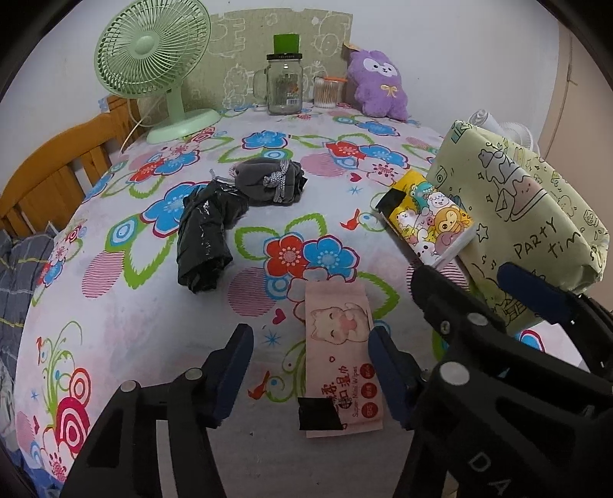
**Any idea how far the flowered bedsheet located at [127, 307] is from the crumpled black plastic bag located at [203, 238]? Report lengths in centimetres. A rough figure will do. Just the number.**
8

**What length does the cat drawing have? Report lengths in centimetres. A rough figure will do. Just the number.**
3

